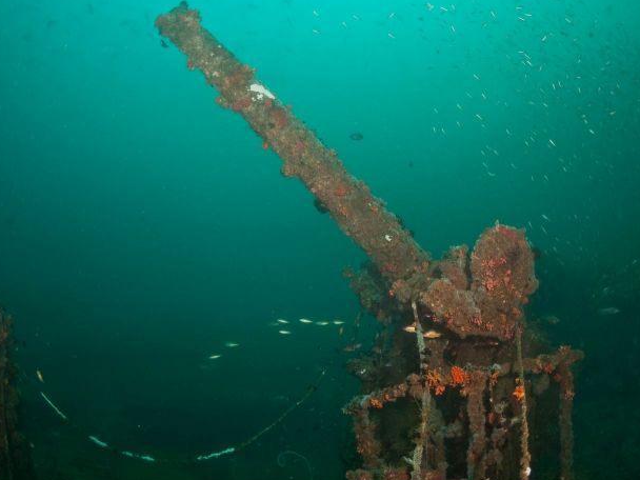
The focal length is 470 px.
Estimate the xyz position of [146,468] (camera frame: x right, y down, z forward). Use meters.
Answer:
(-4.06, 5.37, 11.05)

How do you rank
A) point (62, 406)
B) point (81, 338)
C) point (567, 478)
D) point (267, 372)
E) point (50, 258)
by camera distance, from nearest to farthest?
point (567, 478) < point (62, 406) < point (267, 372) < point (81, 338) < point (50, 258)

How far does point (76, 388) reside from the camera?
747 inches

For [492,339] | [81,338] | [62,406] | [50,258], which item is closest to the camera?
[492,339]

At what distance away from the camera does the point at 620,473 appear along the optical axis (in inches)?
349

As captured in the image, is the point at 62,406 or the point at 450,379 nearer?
the point at 450,379

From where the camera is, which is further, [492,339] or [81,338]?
[81,338]

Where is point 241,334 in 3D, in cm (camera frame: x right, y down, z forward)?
(-527, 636, 3189)

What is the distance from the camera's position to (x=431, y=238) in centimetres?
7798

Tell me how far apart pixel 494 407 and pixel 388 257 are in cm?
241

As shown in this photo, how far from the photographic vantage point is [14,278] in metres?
55.9

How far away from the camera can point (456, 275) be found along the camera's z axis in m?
5.44

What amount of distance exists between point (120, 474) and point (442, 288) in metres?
9.18

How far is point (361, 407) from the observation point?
183 inches

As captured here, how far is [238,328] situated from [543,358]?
31.8 meters

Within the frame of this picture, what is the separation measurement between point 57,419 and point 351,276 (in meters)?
12.6

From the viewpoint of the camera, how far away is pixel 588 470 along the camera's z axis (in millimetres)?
9020

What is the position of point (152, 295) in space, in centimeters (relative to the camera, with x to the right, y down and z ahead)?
(-1915, 633, 5430)

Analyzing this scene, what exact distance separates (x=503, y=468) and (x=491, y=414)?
75 cm

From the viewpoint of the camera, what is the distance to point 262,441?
1484 cm

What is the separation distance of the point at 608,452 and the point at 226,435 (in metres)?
10.1

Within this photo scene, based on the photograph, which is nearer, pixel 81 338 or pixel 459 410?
pixel 459 410

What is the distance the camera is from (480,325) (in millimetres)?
4933
